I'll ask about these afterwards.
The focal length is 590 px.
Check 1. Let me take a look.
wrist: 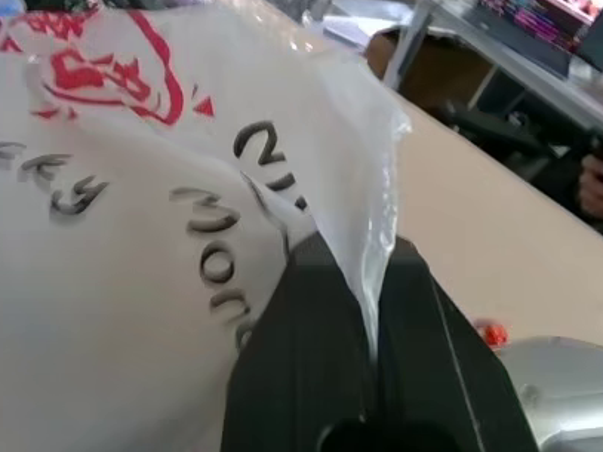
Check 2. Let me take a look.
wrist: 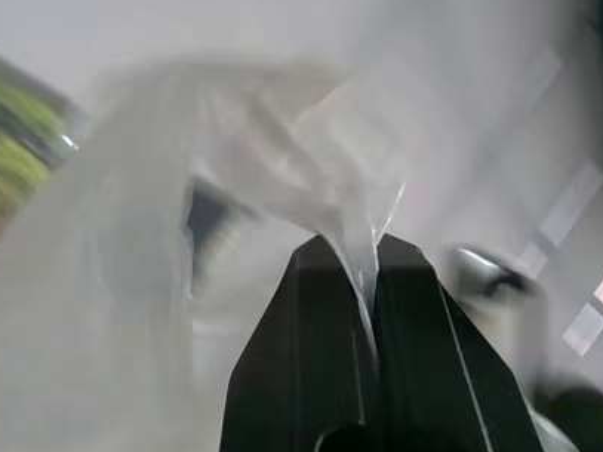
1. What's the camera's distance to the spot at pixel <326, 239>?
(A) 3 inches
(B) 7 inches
A
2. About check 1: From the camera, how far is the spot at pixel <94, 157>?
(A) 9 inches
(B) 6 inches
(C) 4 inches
C
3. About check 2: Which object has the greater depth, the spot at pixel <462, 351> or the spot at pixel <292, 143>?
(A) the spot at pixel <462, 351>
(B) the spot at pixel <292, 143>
B
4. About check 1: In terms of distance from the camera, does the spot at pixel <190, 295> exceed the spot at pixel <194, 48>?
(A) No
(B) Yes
A
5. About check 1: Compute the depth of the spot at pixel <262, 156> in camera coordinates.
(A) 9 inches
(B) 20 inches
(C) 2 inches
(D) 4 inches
D
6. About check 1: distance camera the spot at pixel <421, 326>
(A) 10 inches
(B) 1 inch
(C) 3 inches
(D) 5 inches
C
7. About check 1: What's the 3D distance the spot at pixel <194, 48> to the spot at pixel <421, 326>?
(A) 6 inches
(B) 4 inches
B
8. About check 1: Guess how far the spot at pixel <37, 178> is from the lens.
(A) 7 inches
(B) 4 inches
B
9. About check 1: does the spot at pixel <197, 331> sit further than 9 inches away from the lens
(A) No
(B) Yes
A
